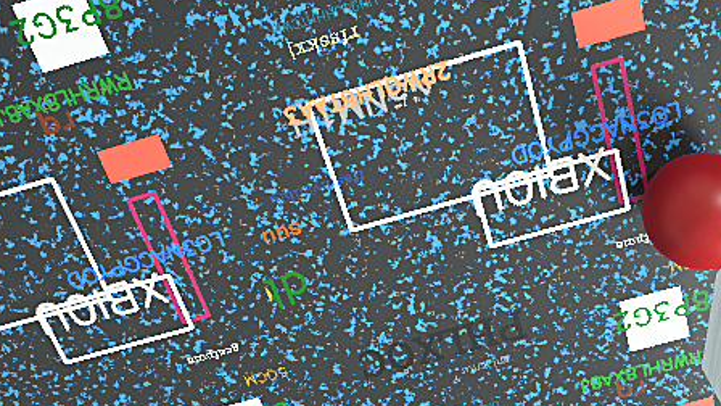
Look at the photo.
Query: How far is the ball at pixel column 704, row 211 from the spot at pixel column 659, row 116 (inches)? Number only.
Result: 2.4
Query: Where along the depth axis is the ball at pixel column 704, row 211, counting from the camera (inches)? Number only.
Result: 15.1
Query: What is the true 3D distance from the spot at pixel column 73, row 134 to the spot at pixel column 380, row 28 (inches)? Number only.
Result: 6.3
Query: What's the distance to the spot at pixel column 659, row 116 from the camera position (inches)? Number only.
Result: 16.6
